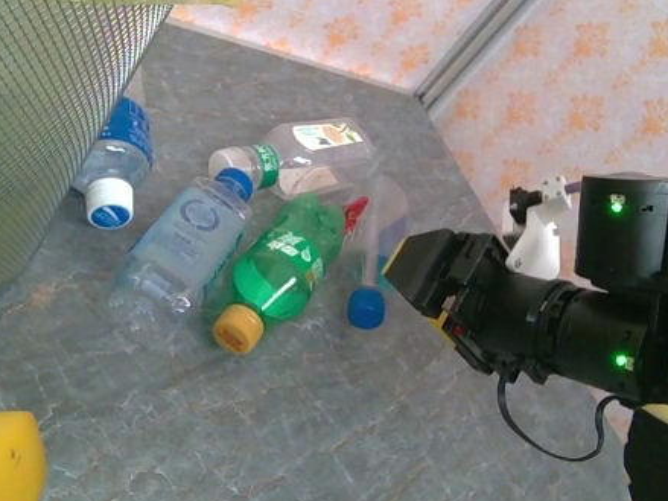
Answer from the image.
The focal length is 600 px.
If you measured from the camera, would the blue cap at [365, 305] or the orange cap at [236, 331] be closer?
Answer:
the orange cap
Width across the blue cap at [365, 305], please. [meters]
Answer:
approx. 0.030 m
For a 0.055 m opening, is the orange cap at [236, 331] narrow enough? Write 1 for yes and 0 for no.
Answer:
1
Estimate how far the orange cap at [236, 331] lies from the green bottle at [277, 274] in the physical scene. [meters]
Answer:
approx. 0.053 m
